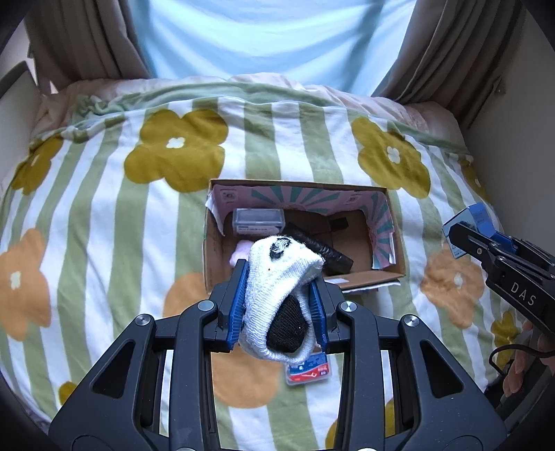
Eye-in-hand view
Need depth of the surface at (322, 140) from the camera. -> 51.8 cm
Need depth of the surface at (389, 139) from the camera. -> 55.5 cm
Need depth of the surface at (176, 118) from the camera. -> 48.1 cm
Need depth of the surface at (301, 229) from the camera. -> 40.0 cm
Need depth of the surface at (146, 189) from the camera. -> 39.9 cm
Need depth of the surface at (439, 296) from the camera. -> 39.7 cm
